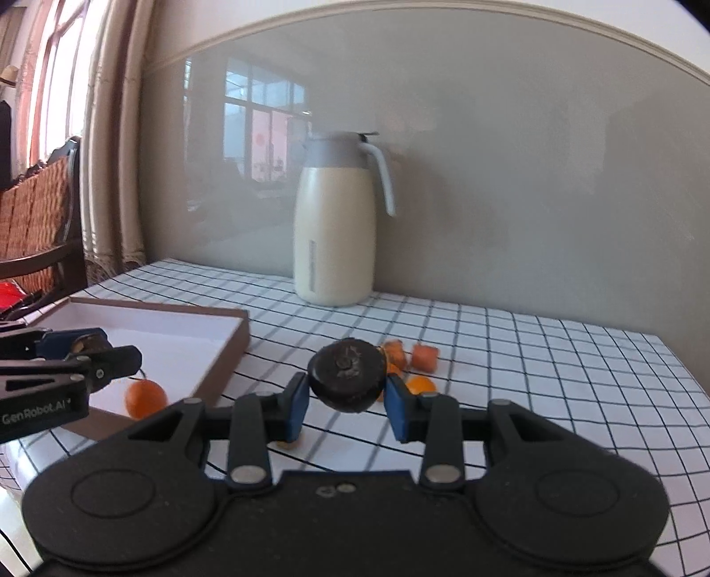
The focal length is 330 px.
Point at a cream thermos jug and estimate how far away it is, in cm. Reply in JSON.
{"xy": [333, 223], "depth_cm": 48.5}
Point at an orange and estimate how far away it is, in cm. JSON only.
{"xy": [144, 397], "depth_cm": 24.5}
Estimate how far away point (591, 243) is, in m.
0.452
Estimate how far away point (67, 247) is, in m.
0.703
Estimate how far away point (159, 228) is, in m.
0.783
